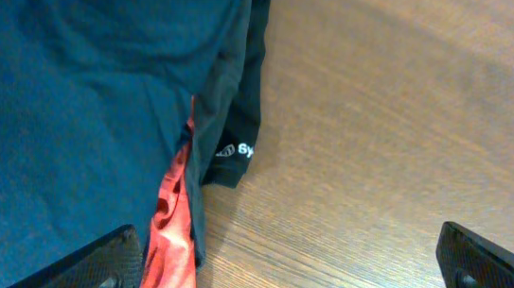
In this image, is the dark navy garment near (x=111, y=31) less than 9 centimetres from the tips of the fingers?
no
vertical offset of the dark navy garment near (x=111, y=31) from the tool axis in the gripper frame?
up: 3.9 centimetres
